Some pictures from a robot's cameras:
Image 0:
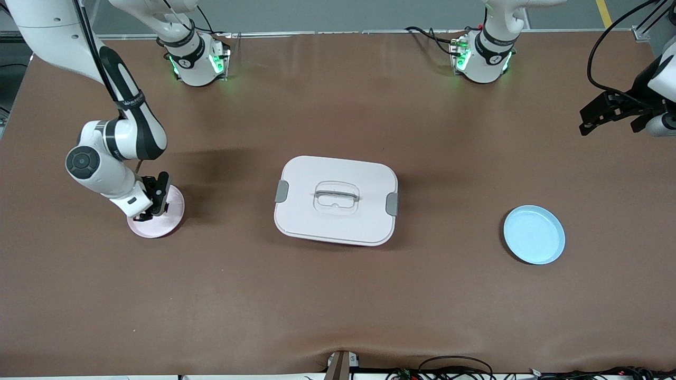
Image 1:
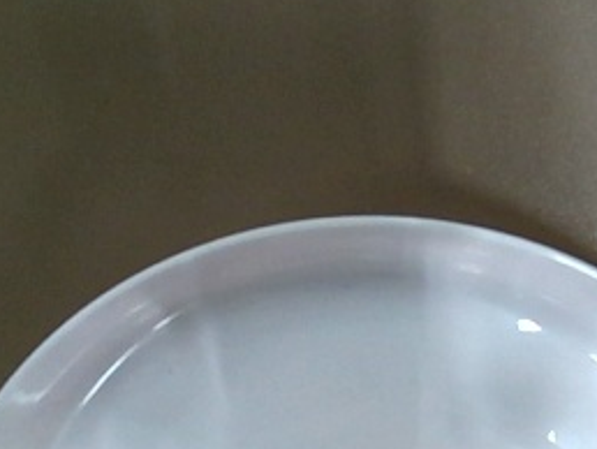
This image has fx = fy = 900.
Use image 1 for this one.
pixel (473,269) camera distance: 0.17 metres
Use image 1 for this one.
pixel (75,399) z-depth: 0.18 metres
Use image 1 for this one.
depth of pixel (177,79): 0.18 metres
